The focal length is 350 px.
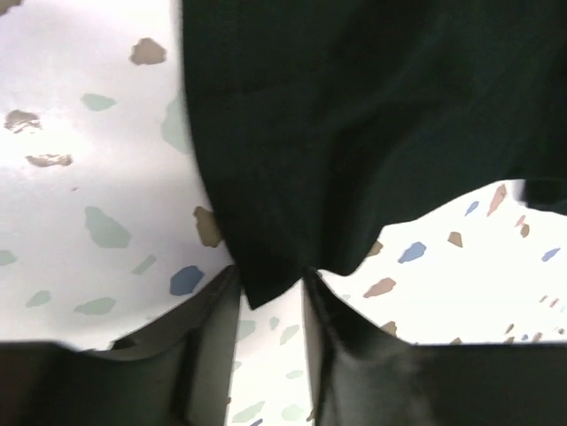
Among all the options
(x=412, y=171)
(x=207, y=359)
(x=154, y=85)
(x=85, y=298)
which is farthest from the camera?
(x=412, y=171)

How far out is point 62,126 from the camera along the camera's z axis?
0.104 meters

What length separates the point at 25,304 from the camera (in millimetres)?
123

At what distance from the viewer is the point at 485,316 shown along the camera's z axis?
0.253m

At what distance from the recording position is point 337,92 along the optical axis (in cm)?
13.0

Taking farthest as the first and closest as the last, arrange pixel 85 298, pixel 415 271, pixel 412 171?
pixel 415 271 > pixel 412 171 > pixel 85 298

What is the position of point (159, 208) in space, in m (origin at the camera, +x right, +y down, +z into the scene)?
(-0.047, -0.003, 0.126)

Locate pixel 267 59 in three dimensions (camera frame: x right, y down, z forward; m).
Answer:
(-0.007, -0.053, 0.116)

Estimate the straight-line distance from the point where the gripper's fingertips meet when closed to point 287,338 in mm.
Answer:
53

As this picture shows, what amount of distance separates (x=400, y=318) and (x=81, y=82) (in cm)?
19.9

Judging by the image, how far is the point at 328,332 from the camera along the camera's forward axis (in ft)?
0.258

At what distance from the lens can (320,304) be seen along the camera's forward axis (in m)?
0.097

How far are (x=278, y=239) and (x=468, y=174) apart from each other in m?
0.106

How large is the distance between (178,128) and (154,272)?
58mm

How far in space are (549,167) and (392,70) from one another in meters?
0.124

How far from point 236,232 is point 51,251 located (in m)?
0.065

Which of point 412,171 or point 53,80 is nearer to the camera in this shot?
point 53,80

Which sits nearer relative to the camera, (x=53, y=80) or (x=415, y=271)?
(x=53, y=80)

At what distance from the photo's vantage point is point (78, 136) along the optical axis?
0.349 feet

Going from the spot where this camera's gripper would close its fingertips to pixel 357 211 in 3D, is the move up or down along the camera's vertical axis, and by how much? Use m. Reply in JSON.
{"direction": "up", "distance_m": 0.026}

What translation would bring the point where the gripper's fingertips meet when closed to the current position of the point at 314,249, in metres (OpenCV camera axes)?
(0.020, -0.009, 0.013)

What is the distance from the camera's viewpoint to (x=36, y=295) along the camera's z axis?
123 millimetres

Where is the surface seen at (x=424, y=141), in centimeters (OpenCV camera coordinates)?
(6.2, -3.4, 15.6)

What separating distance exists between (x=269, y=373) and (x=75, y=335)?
0.099m

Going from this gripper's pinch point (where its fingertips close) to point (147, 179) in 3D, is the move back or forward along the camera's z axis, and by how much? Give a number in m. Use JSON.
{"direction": "back", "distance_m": 0.028}

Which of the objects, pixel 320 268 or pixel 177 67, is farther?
pixel 320 268

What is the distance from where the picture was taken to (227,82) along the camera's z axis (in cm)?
11.5
